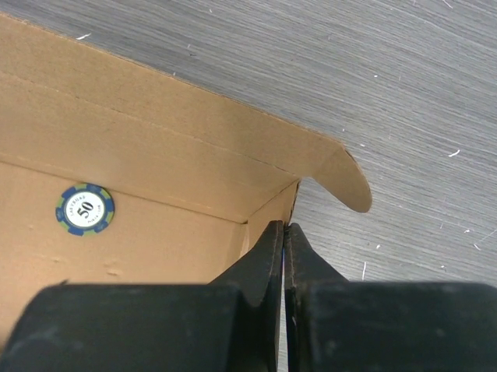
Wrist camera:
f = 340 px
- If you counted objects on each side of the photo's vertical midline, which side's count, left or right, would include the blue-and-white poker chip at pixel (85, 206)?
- left
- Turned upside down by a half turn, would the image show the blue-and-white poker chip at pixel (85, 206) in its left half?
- no
